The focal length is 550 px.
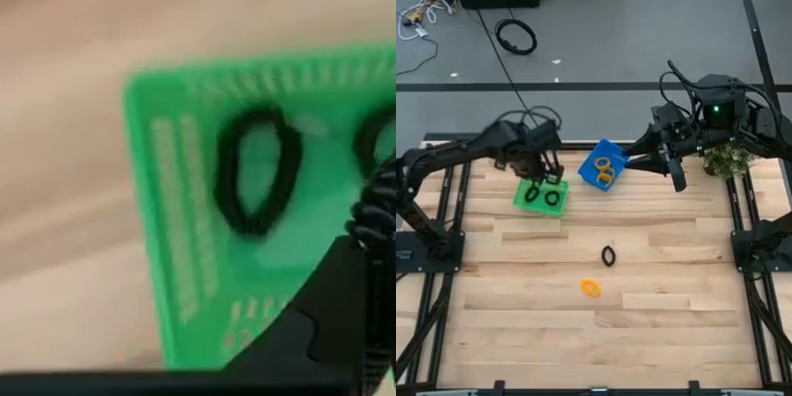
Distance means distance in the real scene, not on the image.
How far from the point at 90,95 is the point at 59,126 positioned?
0.020 metres

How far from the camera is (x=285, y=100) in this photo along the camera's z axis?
0.763 ft

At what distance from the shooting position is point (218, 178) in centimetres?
24.3

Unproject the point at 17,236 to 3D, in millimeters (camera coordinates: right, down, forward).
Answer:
(-79, 17, 275)

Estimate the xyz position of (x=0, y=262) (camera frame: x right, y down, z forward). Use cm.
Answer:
(-8.7, 2.9, 27.9)

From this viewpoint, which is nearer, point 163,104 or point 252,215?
point 163,104

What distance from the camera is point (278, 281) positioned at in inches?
9.83

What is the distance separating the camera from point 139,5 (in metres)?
0.243

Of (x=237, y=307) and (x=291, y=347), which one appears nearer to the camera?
(x=291, y=347)

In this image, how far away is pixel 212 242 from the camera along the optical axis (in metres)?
0.243

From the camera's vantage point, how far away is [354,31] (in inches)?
8.89

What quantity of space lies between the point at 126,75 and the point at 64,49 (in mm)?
28

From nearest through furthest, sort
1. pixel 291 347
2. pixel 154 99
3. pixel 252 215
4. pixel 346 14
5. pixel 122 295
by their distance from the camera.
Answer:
1. pixel 291 347
2. pixel 154 99
3. pixel 346 14
4. pixel 252 215
5. pixel 122 295

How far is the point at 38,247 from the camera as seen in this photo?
27.4cm

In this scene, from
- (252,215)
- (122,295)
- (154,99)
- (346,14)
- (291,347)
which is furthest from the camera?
(122,295)

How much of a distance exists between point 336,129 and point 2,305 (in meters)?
0.175

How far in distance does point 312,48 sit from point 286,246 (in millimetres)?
89

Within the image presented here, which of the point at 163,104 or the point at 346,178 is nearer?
the point at 163,104

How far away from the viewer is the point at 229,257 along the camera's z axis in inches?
9.89

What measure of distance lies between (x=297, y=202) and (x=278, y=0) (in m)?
0.088

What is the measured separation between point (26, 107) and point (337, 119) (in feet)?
0.449

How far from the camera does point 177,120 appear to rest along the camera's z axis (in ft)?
0.706

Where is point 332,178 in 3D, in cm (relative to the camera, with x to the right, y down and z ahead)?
(6.0, -0.9, 23.8)
